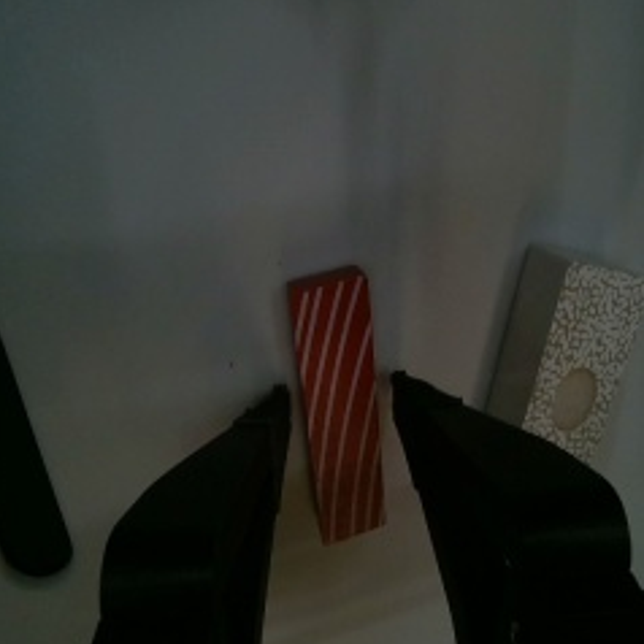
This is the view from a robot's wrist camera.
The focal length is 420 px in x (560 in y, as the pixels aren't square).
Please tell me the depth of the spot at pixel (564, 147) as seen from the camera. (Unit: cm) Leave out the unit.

14.1

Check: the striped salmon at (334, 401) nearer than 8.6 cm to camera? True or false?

False.

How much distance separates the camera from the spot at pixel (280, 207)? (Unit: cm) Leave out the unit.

12.9

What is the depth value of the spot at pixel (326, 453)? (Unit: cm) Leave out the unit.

13.9

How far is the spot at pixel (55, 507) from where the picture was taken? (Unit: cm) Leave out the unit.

13.8

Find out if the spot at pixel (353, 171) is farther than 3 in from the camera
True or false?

True.

